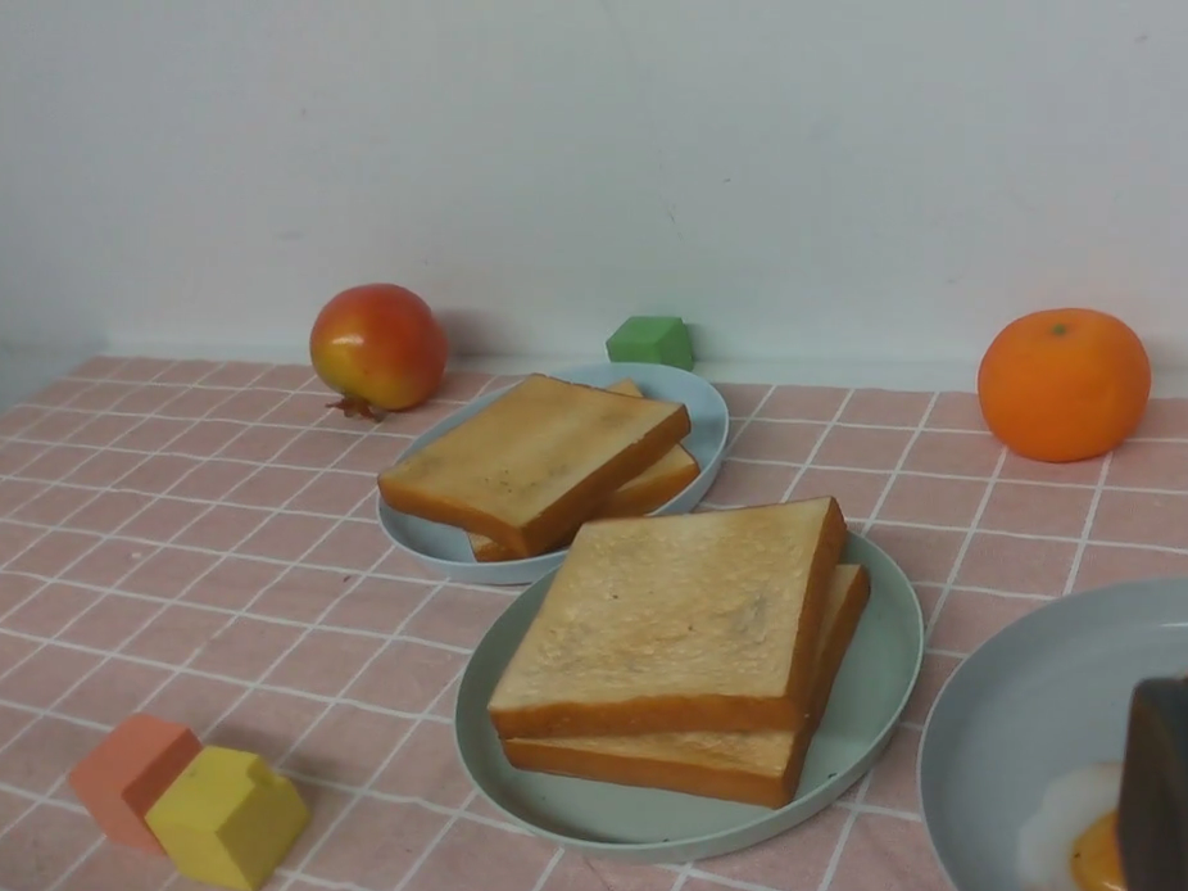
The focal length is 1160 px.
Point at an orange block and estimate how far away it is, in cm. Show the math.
Position in the image: (122, 774)
Edges: (107, 837), (151, 716)
Apparent size = √((151 - 107)² + (837 - 716)²) = 129 px
Physical size ≈ 4.8 cm
Depth = focal length × physical size / apparent size = 1160 × 4.8 / 129 = 43.2 cm
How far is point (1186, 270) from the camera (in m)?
0.543
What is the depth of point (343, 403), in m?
0.712
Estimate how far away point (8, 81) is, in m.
0.766
